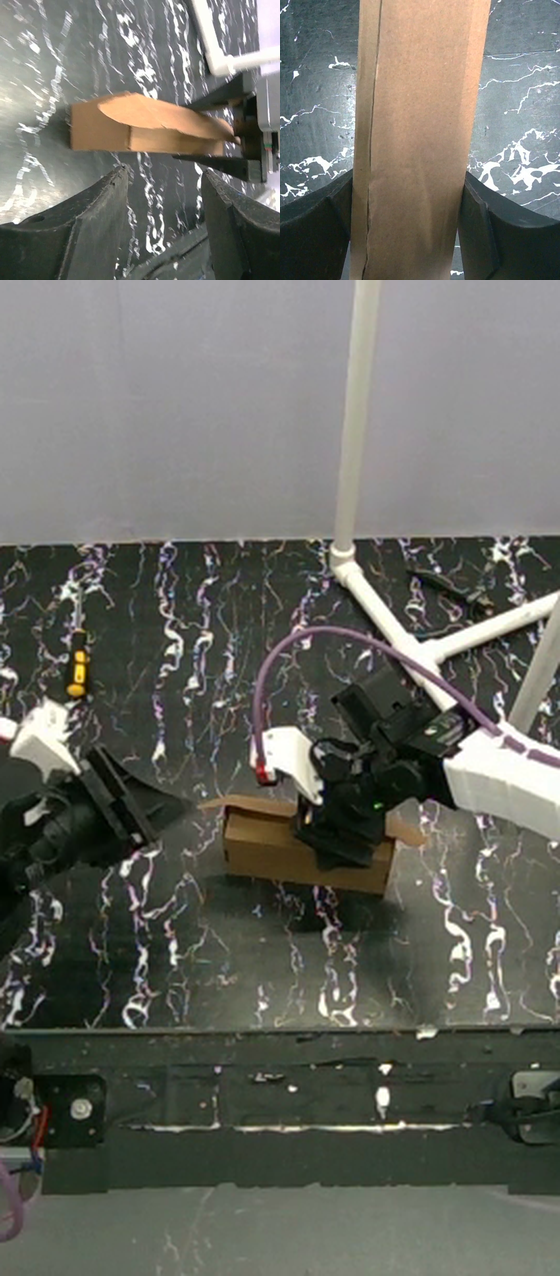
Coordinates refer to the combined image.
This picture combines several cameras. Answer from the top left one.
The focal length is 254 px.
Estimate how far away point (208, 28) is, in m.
0.465
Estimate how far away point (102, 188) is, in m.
0.106
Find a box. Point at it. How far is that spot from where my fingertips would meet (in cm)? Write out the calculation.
Where the fingertips would meet: at (163, 172), depth ≈ 14.9 cm
Box: at (146, 125), depth ≈ 21.2 cm
Forward = object depth − fingertip depth = 21.2 − 14.9 = 6.3 cm
Right of the fingertips ≈ -1.5 cm
Down from the fingertips ≈ -3.2 cm
Distance = √(forward² + right² + down²) = √(6.3² + (-1.5)² + (-3.2)²) = 7.2 cm
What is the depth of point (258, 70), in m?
0.741
